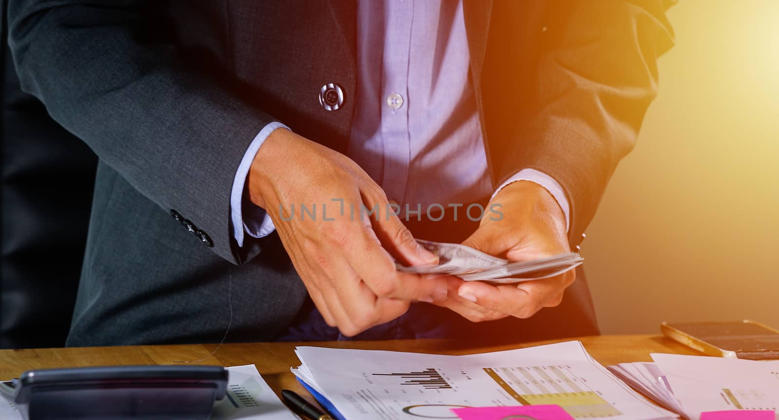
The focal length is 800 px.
Prompt: Need the folded banknote's length.
[A] 145 mm [B] 102 mm
Response: [A]

Prompt: Quick one: depth of the folded banknote?
[A] 635 mm [B] 3013 mm [C] 1383 mm
Response: [A]

